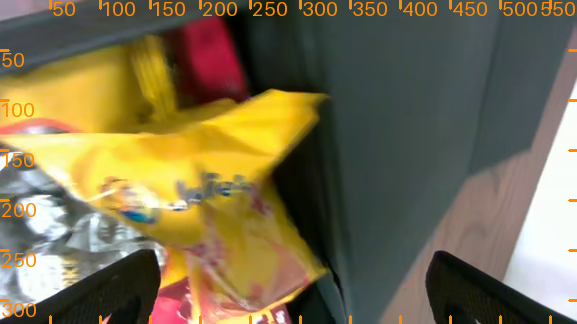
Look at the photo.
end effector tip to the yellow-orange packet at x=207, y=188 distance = 3.9 cm
